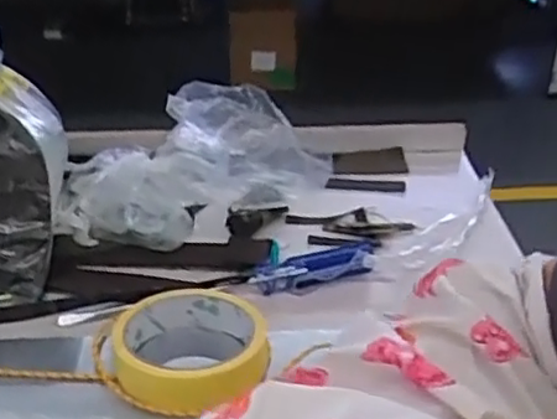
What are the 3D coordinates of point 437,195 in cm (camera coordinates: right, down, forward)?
(13.4, -1.1, 67.3)

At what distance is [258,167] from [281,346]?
6.75 inches

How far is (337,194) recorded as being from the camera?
674 millimetres

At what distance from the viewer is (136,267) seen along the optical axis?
1.858 feet

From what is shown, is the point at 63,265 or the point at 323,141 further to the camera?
the point at 323,141

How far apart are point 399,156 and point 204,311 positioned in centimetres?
30.9

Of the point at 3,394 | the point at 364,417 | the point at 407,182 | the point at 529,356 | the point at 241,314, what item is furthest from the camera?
the point at 407,182

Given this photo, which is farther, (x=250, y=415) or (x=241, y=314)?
(x=241, y=314)

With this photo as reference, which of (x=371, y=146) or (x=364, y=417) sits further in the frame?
(x=371, y=146)

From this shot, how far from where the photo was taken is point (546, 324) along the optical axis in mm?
310

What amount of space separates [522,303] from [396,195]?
0.35 metres

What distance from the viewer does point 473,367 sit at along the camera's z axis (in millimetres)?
298

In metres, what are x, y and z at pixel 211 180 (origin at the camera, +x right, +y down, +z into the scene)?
(-0.052, -0.022, 0.586)

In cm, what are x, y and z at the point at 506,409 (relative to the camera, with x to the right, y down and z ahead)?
(8.2, 7.2, 28.0)

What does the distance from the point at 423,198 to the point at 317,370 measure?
37.8cm

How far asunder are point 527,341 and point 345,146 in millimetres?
441

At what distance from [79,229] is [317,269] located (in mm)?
187

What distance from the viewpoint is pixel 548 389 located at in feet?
1.00

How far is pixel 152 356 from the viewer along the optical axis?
1.629 ft

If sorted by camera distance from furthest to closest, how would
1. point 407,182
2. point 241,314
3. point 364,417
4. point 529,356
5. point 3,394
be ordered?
point 407,182 → point 241,314 → point 3,394 → point 529,356 → point 364,417

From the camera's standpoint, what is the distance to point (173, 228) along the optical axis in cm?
57.7

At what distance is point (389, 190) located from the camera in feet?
2.24

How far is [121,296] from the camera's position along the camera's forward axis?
51.5 centimetres
